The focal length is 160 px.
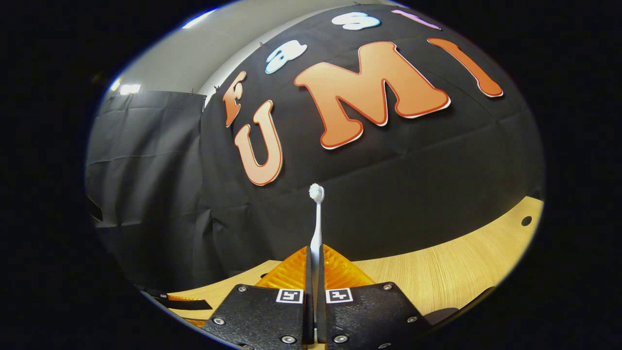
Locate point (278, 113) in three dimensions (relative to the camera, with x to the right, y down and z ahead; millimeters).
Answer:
(-114, -250, 464)

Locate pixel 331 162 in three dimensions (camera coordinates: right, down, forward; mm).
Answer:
(47, -51, 393)

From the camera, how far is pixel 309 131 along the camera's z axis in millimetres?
412

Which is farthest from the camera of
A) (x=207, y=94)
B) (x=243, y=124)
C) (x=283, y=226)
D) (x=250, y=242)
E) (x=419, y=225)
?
(x=207, y=94)

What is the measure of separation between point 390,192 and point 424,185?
0.08 meters

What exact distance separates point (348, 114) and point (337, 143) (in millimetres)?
85

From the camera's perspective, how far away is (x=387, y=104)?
28.6 centimetres

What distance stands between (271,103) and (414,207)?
563 mm

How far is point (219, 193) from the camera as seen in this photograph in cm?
70.8

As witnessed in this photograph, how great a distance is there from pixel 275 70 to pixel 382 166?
57.6cm

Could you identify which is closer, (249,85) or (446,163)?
(446,163)

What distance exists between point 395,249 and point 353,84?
487 millimetres

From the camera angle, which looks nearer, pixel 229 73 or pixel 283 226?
pixel 283 226

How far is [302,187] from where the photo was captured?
0.46m

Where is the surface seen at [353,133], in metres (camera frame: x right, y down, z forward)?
(0.095, -0.125, 0.345)

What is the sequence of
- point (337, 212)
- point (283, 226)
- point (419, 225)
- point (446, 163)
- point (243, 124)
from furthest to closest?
point (243, 124) > point (283, 226) > point (337, 212) > point (419, 225) > point (446, 163)

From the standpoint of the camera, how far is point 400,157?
0.983 feet

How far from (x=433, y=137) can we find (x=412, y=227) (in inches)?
9.42

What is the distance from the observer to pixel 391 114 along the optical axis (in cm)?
28.8

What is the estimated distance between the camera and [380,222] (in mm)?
345

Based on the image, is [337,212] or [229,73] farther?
[229,73]

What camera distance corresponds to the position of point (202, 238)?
0.64m

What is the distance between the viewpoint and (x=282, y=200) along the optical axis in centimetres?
51.3
